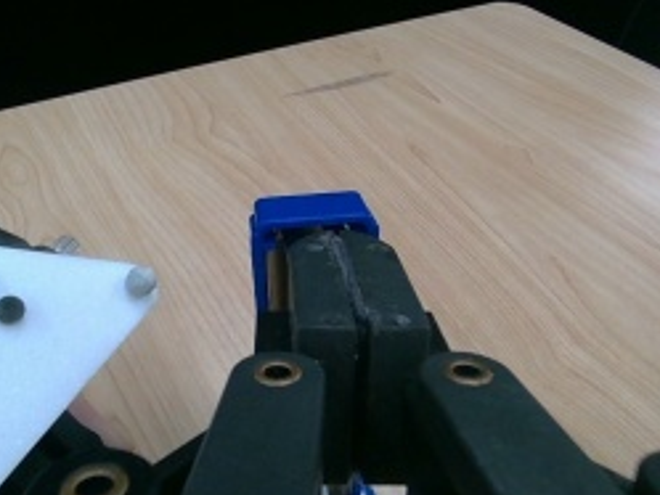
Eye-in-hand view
Give the depth of the surface at [520, 218] relative to the camera.
Answer: 0.327 meters.
Give the depth of the surface at [579, 321] relative to the camera.
Answer: 0.275 meters.
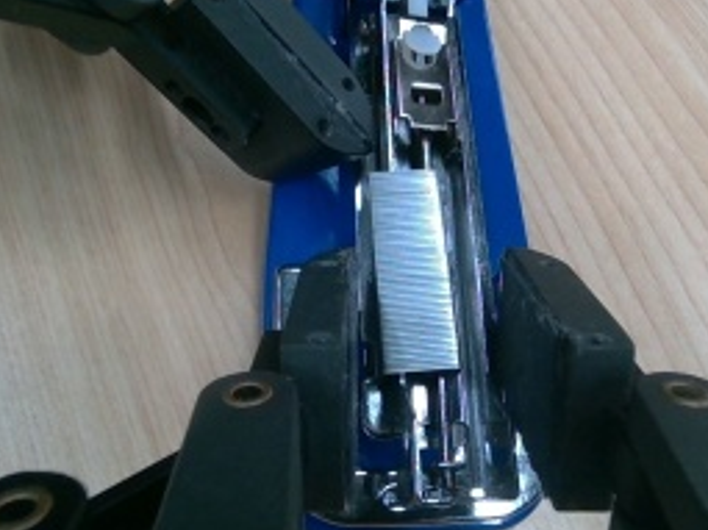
Give the depth of the surface at [281, 237] relative to the camera.
Answer: 0.124 meters.
Give the depth of the surface at [120, 45] relative to the camera.
Answer: 0.093 meters.
